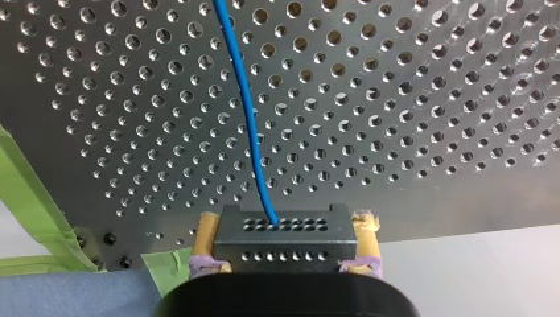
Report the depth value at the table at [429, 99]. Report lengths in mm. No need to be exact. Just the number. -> 255
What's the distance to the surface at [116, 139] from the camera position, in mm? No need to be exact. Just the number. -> 284
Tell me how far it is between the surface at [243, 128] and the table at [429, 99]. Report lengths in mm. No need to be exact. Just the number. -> 125
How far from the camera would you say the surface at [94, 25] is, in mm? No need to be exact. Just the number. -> 235
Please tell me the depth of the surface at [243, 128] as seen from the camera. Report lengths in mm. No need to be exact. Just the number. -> 278
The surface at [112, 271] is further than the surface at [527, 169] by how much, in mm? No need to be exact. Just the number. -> 103
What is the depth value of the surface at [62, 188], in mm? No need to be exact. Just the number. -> 312
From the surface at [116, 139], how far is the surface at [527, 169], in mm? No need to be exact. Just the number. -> 293
